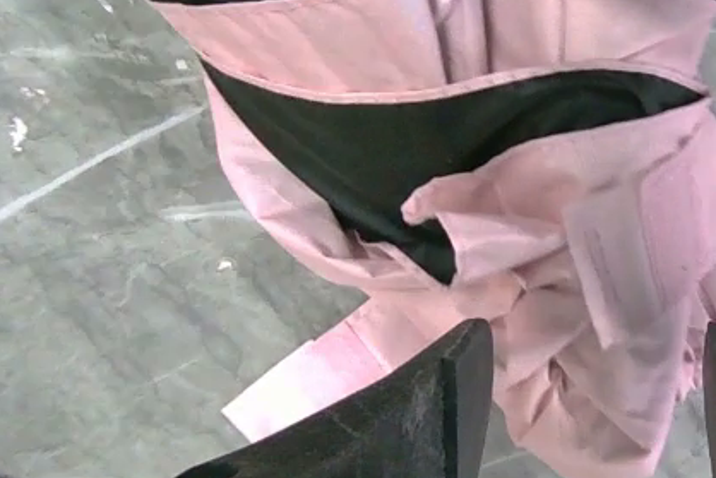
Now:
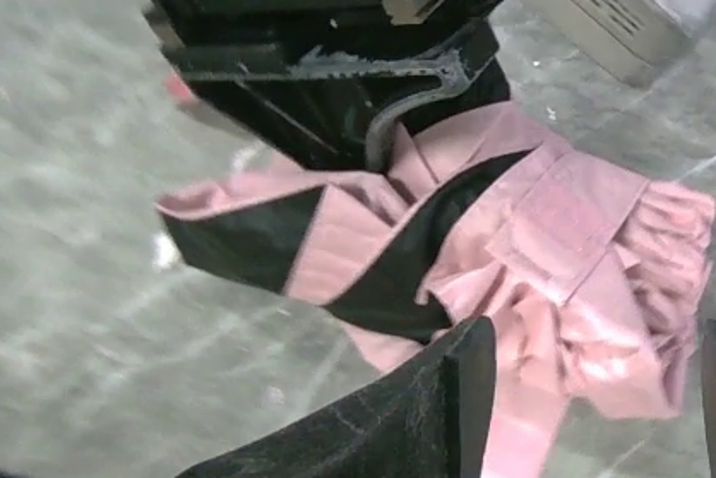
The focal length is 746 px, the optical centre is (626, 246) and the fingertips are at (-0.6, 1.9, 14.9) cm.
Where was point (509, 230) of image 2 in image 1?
[608, 202]
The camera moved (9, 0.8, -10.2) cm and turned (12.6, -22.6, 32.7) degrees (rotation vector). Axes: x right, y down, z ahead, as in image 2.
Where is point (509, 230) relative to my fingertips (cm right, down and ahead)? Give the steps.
Match in image 1: (608, 202)
Lens distortion: small
Corrected for the turn = (608, 202) rotated by (-12.6, 22.6, -32.7) degrees = (926, 293)
Disparity in x = 926 - 509 = 417 px
Pixels from centre = 926 - 626 = 300 px
Depth = (focal length · move right - pixels from centre · move ahead) / disparity = (746 · 9 - 300 · (-10.2)) / 417 = (6714 - (-3060)) / 417 = 9774 / 417 = 23.4 cm
Right of the camera = (x - centre x) · depth / focal length = (509 - 626) · 23.4 / 746 = -3.7 cm
Down from the camera = (y - centre y) · depth / focal length = (230 - 246) · 23.4 / 746 = -0.5 cm
Offset = (right, down, depth) - fingertips = (-3.7, -0.5, 23.4) - (-0.6, 1.9, 14.9) = (-3.1, -2.4, 8.5) cm
Is that point where the fingertips would close? no
